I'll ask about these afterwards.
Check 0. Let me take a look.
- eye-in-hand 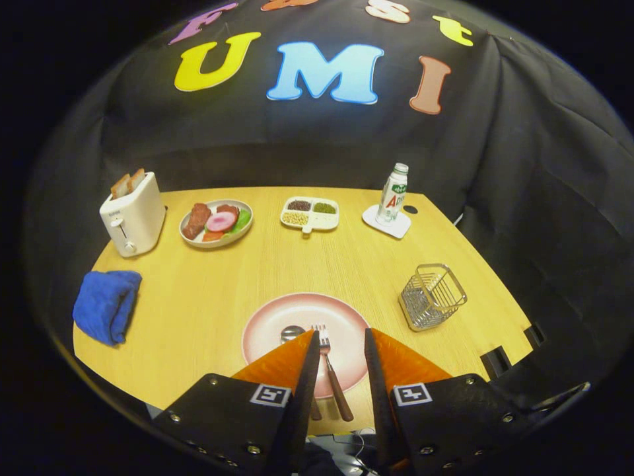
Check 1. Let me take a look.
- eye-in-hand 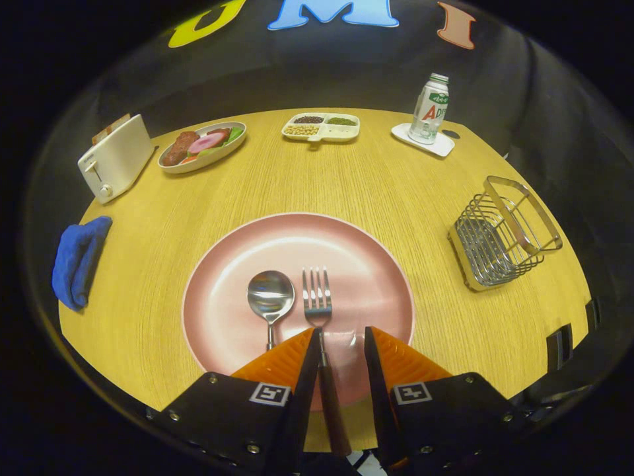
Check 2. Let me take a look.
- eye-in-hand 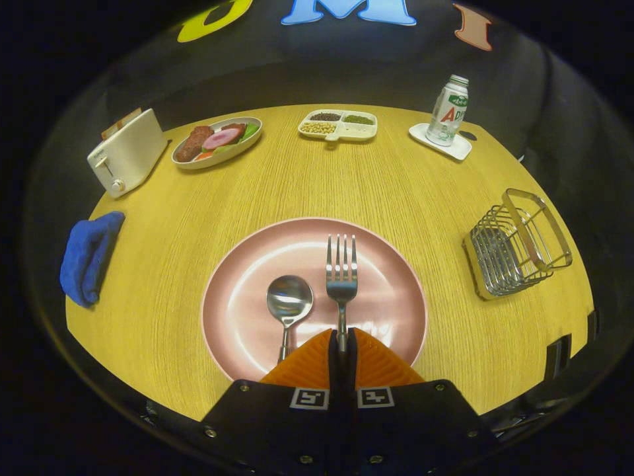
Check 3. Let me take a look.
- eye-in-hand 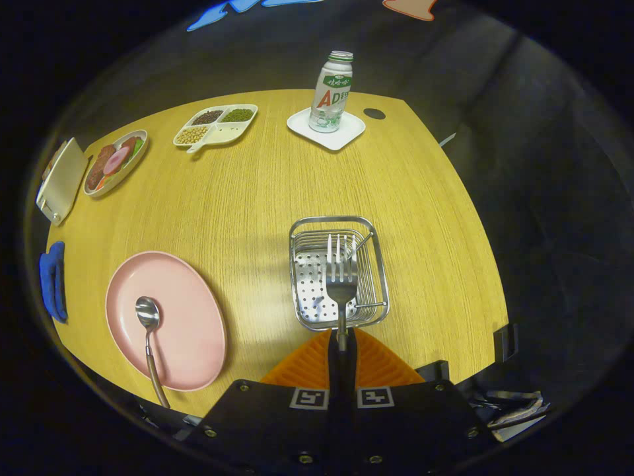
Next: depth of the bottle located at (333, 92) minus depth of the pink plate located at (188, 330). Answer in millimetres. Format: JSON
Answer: {"result_mm": 77}
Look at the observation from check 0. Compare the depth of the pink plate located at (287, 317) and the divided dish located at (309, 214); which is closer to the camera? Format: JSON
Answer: {"result": "pink plate"}
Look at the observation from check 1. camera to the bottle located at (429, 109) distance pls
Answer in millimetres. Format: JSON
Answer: {"result_mm": 319}
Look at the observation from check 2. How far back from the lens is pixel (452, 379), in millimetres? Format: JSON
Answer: {"result_mm": 129}
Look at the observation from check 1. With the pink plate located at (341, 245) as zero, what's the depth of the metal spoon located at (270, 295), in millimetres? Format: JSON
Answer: {"result_mm": -37}
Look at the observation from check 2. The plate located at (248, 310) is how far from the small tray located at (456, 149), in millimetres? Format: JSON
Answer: {"result_mm": 505}
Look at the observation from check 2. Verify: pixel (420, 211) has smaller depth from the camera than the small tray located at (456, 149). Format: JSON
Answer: {"result": true}
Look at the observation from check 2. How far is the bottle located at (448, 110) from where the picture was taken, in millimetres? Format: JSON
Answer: {"result_mm": 295}
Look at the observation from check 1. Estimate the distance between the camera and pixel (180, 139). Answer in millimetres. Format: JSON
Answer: {"result_mm": 352}
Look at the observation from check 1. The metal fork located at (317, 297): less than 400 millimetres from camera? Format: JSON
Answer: {"result": true}
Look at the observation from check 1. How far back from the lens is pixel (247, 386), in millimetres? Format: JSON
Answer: {"result_mm": 65}
